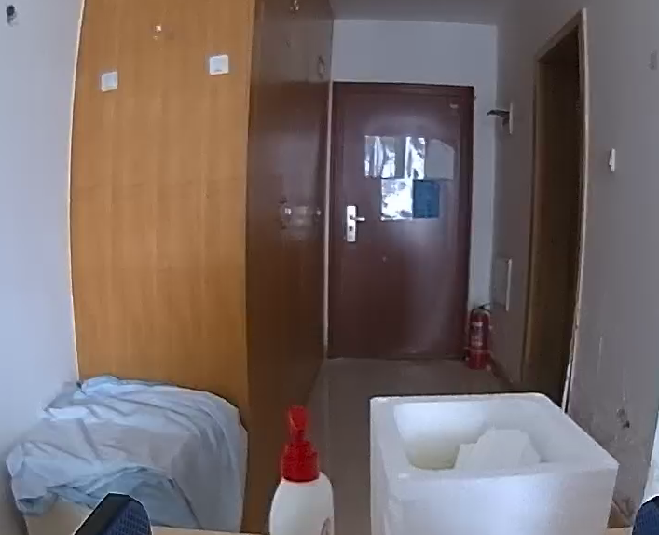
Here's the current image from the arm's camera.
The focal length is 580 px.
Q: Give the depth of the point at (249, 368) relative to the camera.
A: The depth is 1.73m.
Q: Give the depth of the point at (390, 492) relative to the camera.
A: The depth is 0.37m.
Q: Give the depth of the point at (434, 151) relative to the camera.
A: The depth is 4.04m.
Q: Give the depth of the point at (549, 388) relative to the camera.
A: The depth is 2.96m.
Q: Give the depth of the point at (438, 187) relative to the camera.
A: The depth is 4.06m.
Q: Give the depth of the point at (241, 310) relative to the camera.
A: The depth is 1.69m.
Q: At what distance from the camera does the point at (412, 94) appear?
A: About 4.03m.
